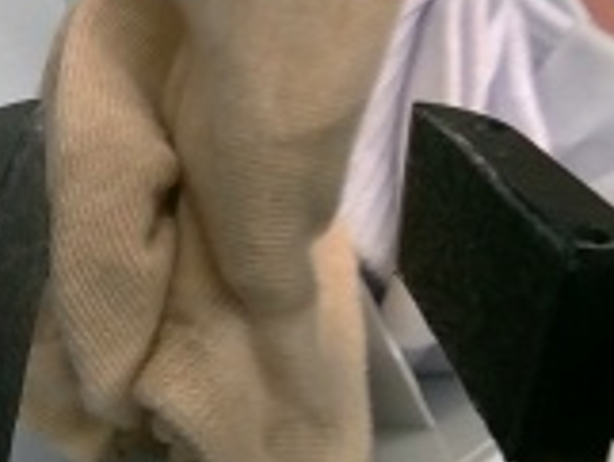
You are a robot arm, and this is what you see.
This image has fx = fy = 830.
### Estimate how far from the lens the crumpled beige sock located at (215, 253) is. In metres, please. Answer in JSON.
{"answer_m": 0.096}

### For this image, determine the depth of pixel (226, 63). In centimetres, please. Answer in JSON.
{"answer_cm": 9.8}

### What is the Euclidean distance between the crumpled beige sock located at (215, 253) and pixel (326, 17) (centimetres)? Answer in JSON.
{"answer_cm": 2.9}

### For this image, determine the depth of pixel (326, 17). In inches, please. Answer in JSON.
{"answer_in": 3.5}

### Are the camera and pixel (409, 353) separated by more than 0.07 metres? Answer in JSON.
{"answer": true}

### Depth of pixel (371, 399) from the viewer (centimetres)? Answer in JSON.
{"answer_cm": 15.9}

